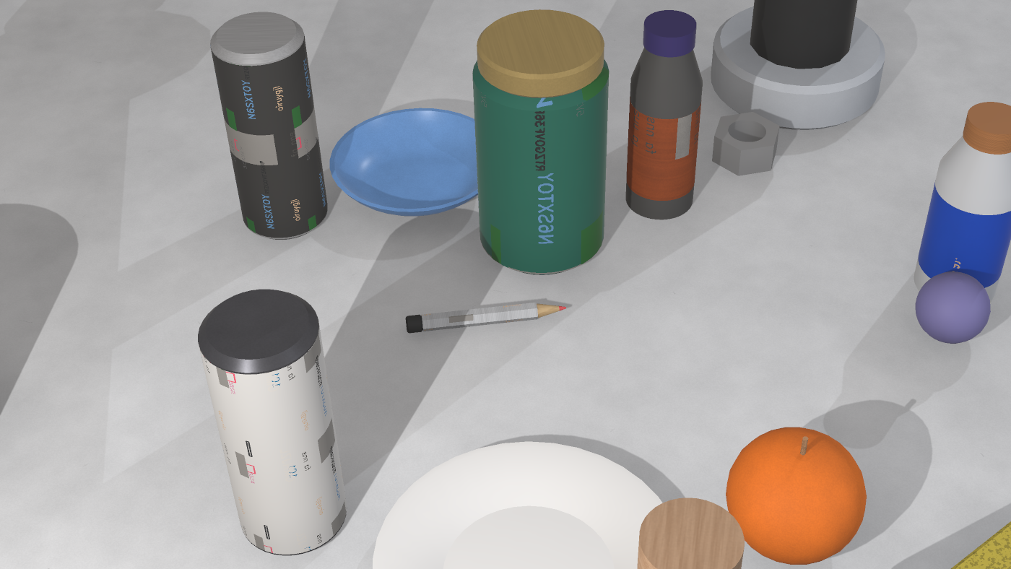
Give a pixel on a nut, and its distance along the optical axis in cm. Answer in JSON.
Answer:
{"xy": [745, 144], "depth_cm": 89.9}

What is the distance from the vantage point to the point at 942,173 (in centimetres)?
77.0

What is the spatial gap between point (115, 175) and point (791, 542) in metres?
0.511

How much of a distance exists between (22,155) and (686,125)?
44.3 cm

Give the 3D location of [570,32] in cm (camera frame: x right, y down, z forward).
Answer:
(3.5, -13.8, 77.4)

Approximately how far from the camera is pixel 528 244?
0.817 m

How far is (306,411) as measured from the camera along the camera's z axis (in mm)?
629

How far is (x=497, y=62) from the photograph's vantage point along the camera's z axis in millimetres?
754

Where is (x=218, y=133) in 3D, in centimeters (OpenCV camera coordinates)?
(-19.5, -10.3, 95.6)

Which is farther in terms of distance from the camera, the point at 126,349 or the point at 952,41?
the point at 952,41

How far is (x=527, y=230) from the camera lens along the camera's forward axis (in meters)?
0.811

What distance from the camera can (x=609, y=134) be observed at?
94.4 centimetres

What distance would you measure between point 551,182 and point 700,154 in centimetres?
17.5

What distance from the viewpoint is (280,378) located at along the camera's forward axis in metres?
0.606

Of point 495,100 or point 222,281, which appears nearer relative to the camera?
point 495,100

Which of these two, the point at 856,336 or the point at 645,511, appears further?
the point at 856,336

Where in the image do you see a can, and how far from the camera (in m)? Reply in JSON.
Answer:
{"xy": [271, 123], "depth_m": 0.808}

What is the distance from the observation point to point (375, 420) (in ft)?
2.477

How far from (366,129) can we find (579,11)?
9.00 inches
